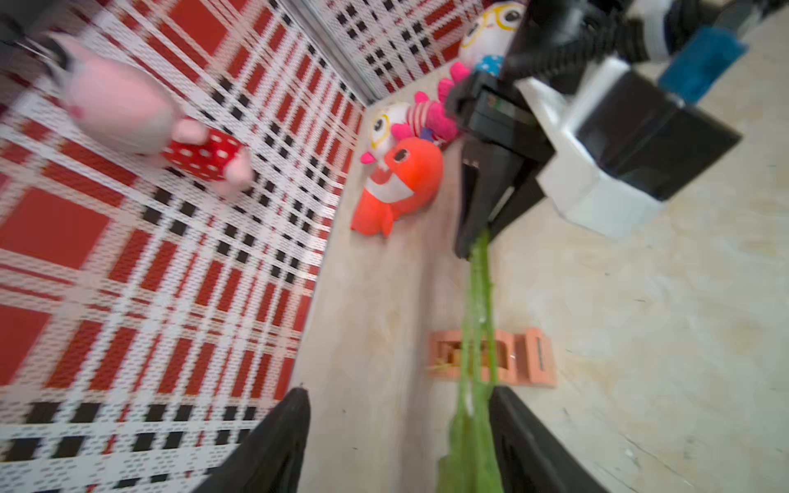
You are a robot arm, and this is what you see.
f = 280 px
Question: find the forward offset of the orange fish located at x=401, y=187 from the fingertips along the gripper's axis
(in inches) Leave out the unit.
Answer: 12.8

